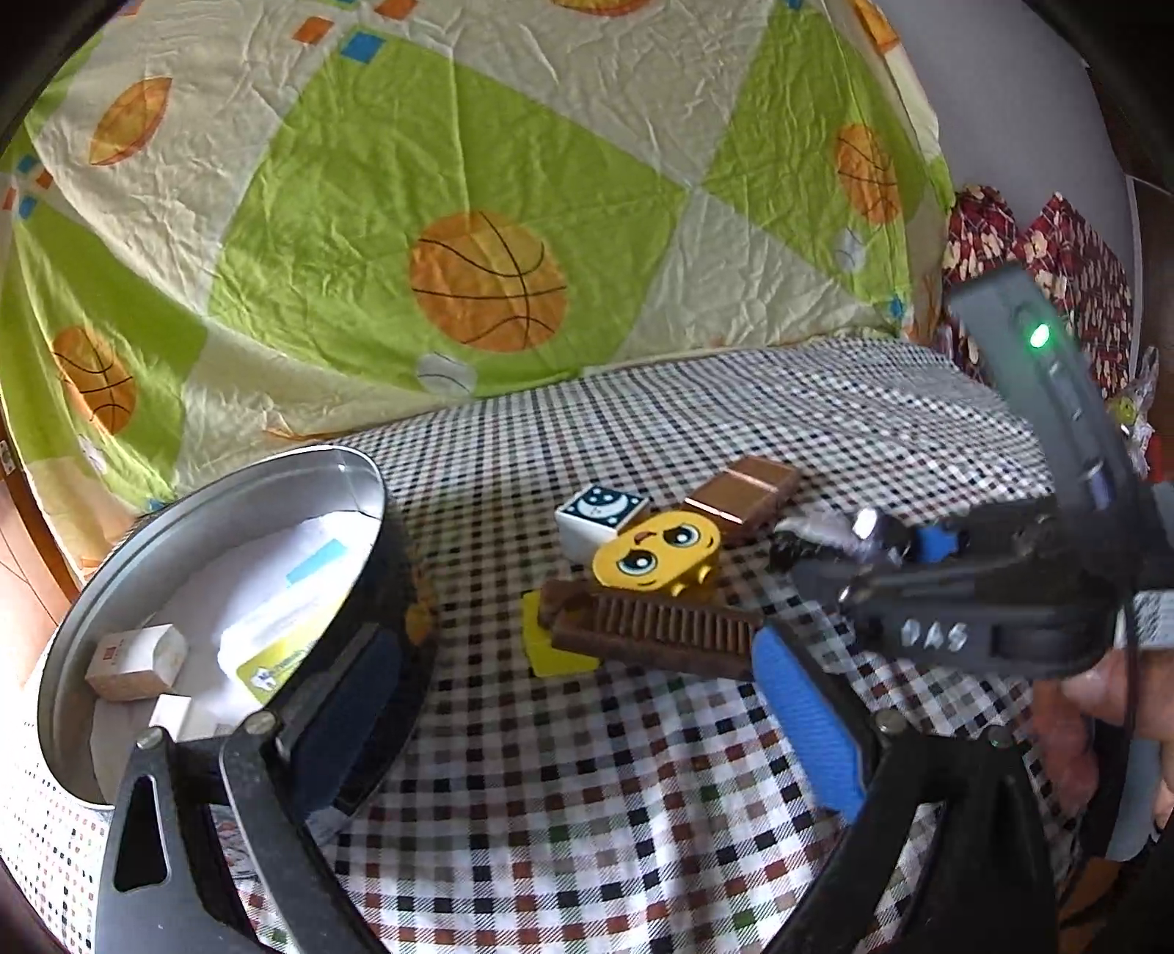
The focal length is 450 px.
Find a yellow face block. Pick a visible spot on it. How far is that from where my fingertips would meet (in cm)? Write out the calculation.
Where the fingertips would meet: at (573, 618), depth ≈ 13.1 cm
Yellow face block: at (670, 555), depth ≈ 19.0 cm
Forward = object depth - fingertip depth = 19.0 - 13.1 = 5.9 cm
Right of the fingertips ≈ 4.2 cm
Down from the fingertips ≈ -1.2 cm
Straight-line distance = sqrt(forward^2 + right^2 + down^2) = sqrt(5.9^2 + 4.2^2 + (-1.2)^2) = 7.3 cm
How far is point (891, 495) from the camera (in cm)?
24.5
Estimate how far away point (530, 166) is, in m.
0.35
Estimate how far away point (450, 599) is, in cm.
22.9
